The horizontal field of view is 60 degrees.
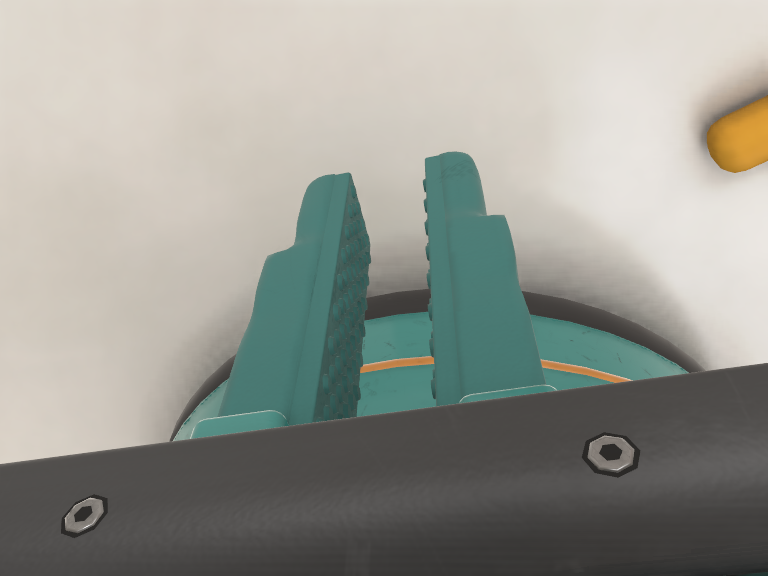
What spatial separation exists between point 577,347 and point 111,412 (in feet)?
1.39

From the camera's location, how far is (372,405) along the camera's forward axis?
412mm

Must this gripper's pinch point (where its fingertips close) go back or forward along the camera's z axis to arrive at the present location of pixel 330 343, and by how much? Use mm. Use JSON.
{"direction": "back", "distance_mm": 49}

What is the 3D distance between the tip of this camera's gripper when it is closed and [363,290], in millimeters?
25

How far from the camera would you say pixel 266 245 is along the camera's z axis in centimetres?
50.7

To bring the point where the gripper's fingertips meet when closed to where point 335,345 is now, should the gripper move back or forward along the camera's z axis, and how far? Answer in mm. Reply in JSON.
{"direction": "back", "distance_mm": 47}

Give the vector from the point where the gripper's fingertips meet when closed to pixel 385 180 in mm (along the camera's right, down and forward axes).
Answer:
(-2, -57, 321)

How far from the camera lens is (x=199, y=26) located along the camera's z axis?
1.363ft

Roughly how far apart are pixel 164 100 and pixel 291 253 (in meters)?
0.37

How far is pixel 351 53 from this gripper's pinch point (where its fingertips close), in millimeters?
300

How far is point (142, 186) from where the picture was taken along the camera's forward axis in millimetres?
482

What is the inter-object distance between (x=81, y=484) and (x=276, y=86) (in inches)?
15.68

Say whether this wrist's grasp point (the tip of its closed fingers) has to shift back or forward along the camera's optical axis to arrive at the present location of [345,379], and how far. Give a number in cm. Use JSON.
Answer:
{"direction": "back", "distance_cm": 4.3}

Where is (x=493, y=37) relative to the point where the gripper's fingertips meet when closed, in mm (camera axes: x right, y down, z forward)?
(65, -135, 262)

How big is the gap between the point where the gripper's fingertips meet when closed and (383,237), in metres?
0.35

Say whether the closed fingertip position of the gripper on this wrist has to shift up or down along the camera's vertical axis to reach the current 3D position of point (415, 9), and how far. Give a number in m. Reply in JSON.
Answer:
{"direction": "up", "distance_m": 0.149}

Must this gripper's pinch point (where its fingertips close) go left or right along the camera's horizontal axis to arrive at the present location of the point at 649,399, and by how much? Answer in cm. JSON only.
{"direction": "right", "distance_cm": 2.2}

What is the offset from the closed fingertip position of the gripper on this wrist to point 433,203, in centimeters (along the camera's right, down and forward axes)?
(0.7, 0.3, -2.4)

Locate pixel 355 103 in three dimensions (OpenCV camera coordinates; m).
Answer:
(-0.019, -0.121, 0.441)

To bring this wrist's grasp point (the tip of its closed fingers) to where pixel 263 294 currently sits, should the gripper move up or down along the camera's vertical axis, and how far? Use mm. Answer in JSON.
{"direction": "down", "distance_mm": 20}
